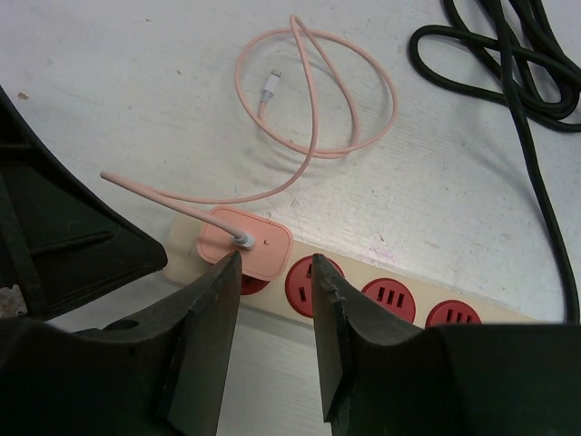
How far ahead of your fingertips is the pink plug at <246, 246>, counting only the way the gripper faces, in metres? 0.010
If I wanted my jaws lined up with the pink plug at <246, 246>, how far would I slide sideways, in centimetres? left: 1.3
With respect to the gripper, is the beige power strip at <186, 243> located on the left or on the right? left
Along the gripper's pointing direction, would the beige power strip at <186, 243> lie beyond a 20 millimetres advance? yes
